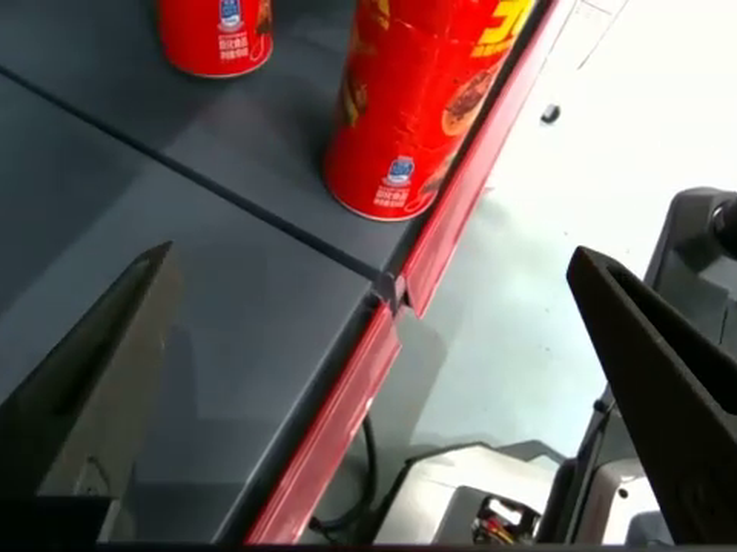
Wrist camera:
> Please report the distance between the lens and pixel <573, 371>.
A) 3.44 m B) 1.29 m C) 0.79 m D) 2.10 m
B)
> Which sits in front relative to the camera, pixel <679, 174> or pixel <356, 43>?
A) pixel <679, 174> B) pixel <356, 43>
B)
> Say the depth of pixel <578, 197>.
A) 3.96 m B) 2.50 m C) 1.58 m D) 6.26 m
C)
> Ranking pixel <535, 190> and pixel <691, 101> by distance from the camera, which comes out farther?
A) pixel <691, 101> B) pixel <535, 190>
A)
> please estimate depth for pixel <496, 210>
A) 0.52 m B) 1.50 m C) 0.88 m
B)
